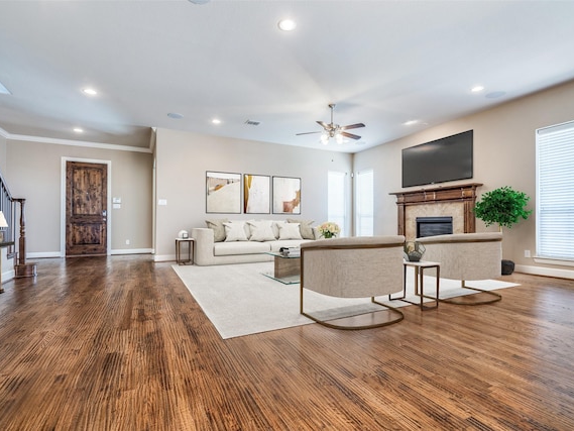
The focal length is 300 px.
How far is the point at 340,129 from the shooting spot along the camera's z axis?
196 inches

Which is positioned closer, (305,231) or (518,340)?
(518,340)

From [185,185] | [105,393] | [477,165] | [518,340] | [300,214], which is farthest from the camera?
[300,214]

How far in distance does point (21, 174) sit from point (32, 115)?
217 centimetres

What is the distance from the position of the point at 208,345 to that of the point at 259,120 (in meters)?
4.76

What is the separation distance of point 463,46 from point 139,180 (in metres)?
7.71

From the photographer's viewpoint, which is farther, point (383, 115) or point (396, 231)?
point (396, 231)

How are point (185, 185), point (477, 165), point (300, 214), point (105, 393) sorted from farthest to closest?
point (300, 214) > point (185, 185) > point (477, 165) > point (105, 393)

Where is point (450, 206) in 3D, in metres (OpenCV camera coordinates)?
(3.19, -0.18, 5.81)

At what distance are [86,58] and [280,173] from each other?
469 cm

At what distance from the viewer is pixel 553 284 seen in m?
3.94

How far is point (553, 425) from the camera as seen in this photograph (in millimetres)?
1185

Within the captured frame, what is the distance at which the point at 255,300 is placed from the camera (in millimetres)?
3176

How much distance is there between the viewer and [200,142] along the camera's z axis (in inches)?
271

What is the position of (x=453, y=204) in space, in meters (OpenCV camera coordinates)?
(3.22, -0.21, 5.75)

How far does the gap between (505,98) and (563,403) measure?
4.98m

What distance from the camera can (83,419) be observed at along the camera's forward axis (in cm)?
127

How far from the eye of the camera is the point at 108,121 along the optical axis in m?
6.07

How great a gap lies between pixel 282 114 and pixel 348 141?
2406 millimetres

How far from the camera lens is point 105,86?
4.49 m

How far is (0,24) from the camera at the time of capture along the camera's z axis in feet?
10.2

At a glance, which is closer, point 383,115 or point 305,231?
point 383,115

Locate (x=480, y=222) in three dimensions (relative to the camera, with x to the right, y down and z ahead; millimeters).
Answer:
(3509, 128, 5369)
